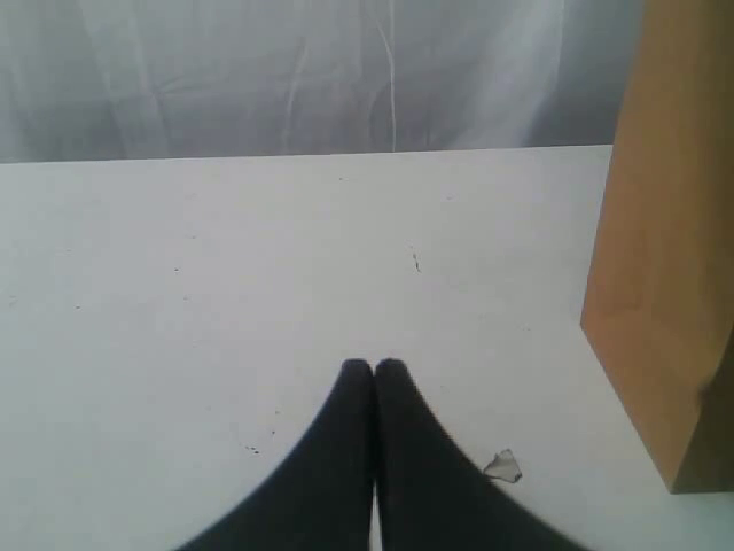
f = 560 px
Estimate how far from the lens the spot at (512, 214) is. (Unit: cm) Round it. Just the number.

59

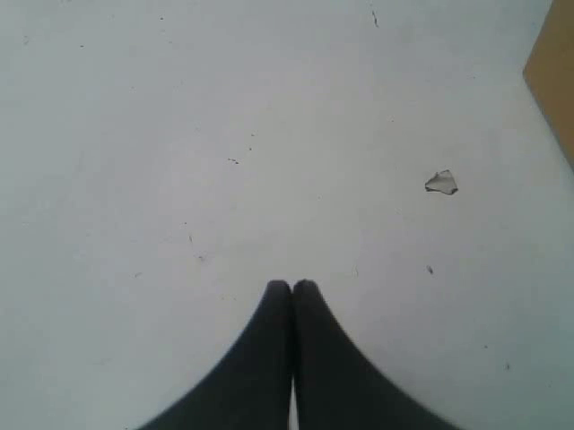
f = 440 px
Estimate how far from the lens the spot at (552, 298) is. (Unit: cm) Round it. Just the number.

24

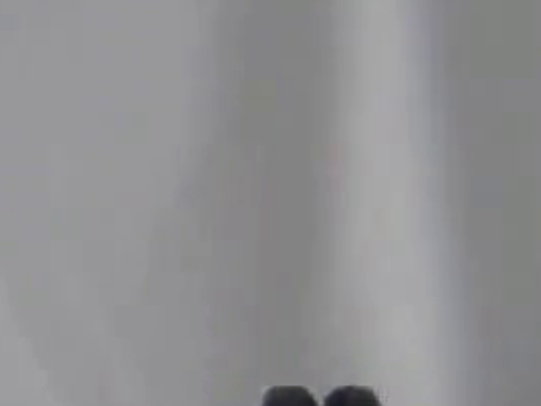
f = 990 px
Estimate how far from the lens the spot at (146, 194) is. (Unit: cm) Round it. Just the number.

71

